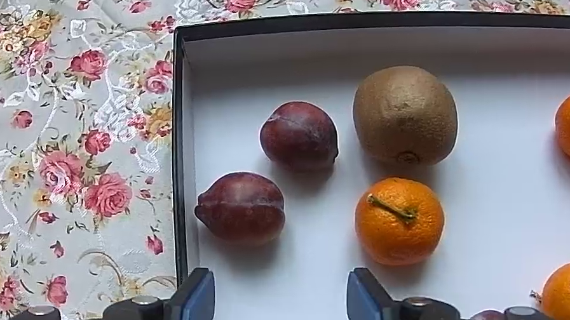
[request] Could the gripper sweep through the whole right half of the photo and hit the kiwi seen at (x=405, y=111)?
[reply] Yes.
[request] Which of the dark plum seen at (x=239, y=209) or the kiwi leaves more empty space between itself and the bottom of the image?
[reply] The kiwi.
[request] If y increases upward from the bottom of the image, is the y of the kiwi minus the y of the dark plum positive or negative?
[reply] Positive.
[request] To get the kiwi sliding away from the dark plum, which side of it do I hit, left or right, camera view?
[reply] Left.
